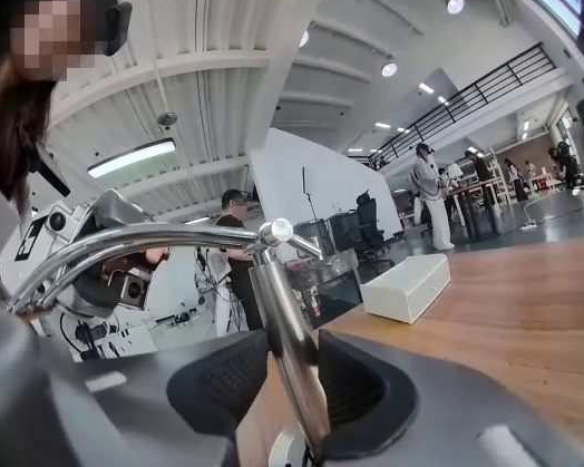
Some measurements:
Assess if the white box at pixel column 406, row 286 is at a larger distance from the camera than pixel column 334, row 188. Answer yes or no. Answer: no
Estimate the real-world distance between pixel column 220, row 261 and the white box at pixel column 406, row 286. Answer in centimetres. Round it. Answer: 121 cm
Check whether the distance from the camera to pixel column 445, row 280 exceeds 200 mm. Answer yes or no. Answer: yes
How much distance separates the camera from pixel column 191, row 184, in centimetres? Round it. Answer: 334 cm
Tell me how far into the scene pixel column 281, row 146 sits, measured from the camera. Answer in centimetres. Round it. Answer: 332 cm
